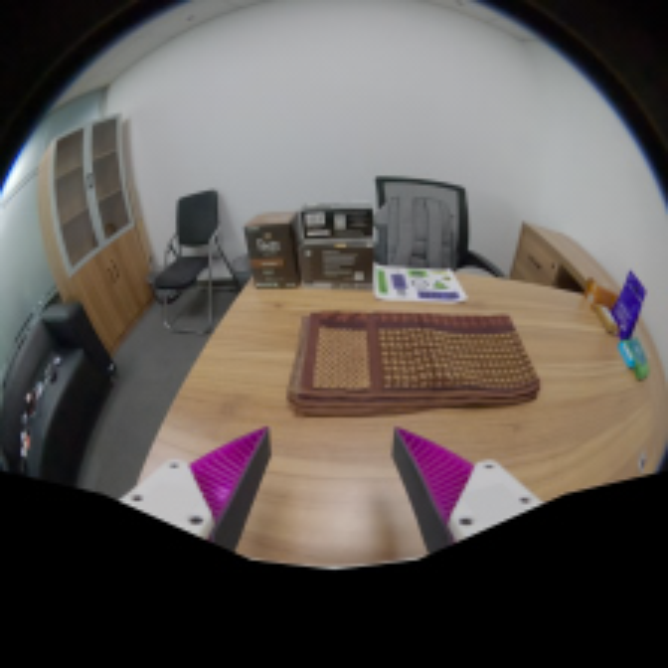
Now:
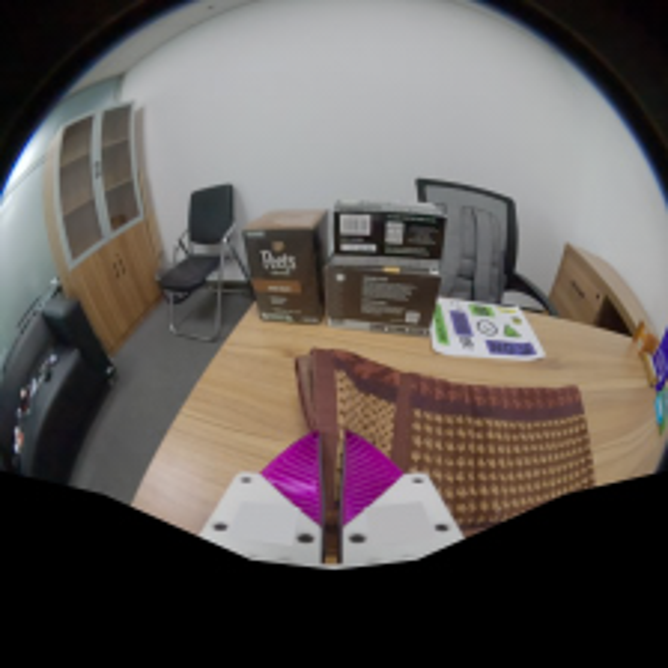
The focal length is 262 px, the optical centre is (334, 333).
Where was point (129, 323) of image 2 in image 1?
[125, 325]
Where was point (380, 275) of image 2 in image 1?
[333, 249]
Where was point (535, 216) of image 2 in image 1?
[495, 200]
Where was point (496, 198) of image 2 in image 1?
[446, 187]
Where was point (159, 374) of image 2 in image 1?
[158, 367]
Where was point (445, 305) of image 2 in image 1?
[388, 271]
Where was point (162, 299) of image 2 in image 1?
[154, 301]
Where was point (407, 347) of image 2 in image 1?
[356, 296]
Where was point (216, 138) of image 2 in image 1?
[199, 148]
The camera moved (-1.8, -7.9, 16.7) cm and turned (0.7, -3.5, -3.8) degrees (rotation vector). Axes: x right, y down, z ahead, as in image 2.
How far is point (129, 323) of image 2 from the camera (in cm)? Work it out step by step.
Same point in image 1: (125, 325)
Lens distortion: too large to triangulate
Depth by eye ≈ 150.7 cm
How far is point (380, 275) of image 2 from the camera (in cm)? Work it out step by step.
Same point in image 1: (333, 249)
Lens distortion: small
With the camera's turn undone = (333, 249) rotated by (-0.7, 3.5, 3.8) degrees = (354, 253)
Shift in x = 354 - 380 = -26 px
Pixels from centre = 354 - 334 = 20 px
Depth = (focal length × move right - pixels from centre × move ahead) / shift = (262 × (-1.8) - 20 × 16.7) / (-26) = (-471.6 - 334) / (-26) = -805.6 / (-26) = 31.0 cm
